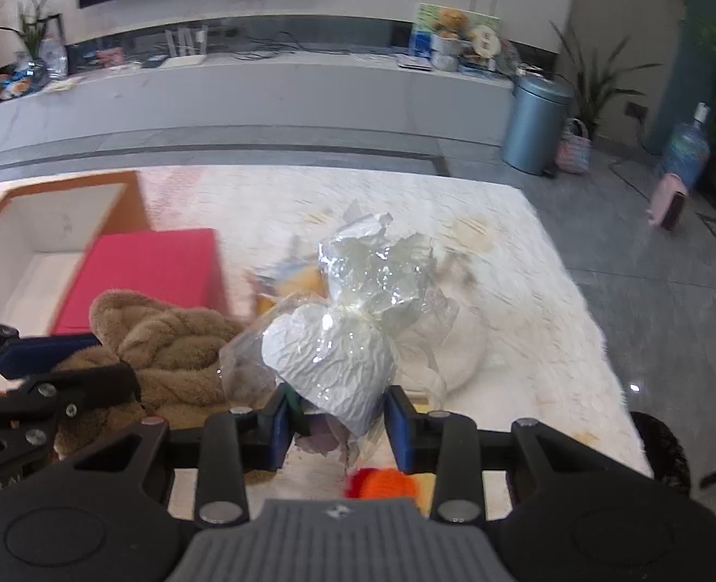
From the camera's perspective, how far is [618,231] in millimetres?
1394

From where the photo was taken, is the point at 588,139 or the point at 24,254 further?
the point at 588,139

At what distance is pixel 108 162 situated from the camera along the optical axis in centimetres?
147.9

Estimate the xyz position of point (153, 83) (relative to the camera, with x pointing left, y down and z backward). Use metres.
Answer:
(0.944, -0.976, -1.535)

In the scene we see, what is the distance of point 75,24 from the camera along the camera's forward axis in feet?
4.63

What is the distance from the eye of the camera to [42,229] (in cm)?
42.9

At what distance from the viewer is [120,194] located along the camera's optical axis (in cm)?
36.7

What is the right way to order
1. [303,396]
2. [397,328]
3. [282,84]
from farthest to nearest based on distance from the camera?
[282,84]
[397,328]
[303,396]

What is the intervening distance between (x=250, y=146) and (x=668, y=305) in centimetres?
173.3

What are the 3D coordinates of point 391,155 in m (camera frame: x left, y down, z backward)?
(-0.139, -0.555, -1.594)

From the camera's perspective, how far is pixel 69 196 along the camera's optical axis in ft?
1.33

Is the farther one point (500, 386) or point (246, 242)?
point (246, 242)

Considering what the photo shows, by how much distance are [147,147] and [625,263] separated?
2.02 meters

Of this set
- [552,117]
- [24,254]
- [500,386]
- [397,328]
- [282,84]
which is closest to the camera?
[397,328]

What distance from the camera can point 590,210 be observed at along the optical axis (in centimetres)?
147.7

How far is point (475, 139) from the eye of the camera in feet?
5.78

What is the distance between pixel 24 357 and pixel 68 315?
12.2 cm

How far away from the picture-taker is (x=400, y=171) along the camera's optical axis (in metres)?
1.51

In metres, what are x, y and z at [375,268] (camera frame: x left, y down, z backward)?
(-0.006, -0.008, -0.143)

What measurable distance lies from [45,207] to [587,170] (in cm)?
211.9

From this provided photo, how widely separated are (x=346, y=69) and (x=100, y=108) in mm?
1237

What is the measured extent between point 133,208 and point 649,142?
2.69 m

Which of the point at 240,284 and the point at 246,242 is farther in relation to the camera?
the point at 246,242
